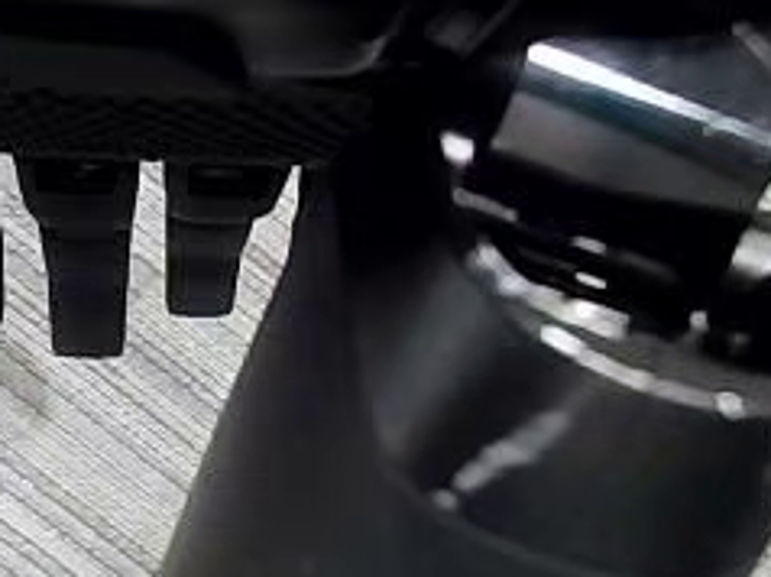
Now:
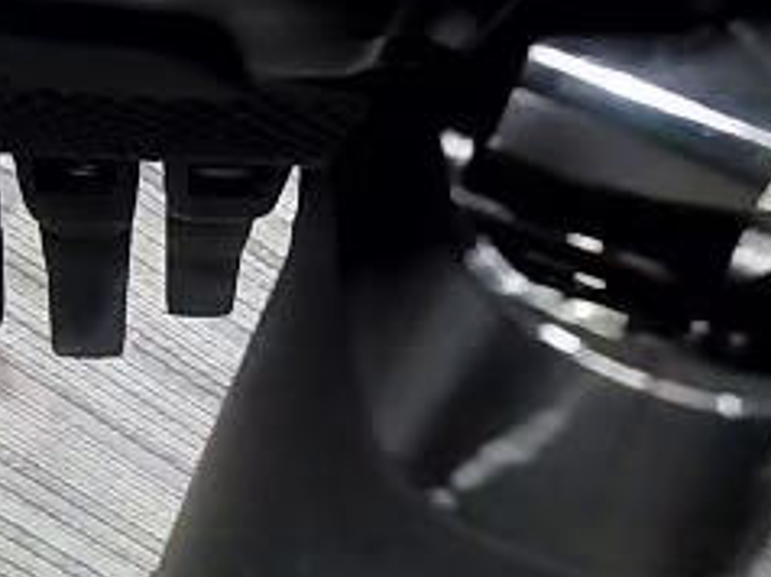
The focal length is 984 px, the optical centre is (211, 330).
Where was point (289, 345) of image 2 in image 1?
on the gripper
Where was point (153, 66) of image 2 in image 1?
on the gripper
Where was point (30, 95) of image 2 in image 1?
on the gripper
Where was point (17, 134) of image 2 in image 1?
on the gripper
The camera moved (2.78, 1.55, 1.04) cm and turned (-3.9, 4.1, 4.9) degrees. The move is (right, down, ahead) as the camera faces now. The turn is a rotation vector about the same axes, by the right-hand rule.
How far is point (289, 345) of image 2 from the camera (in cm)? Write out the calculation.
Match in image 1: it moves with the camera, so can't triangulate
Depth ≈ 7.7 cm
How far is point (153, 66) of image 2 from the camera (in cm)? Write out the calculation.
Match in image 1: it moves with the camera, so can't triangulate
Depth ≈ 6.9 cm
